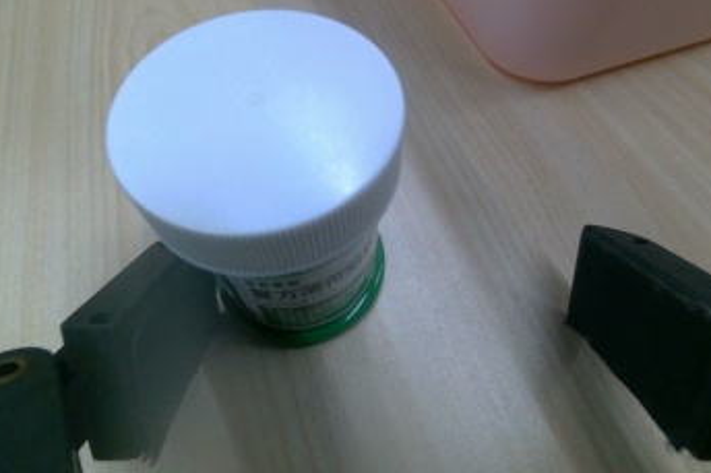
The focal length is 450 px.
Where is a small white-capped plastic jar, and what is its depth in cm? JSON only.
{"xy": [257, 120], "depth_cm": 6.0}
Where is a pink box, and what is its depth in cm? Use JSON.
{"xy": [559, 27], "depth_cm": 11.5}
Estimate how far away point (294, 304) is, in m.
0.08
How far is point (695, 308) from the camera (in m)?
0.06
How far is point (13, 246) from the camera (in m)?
0.11
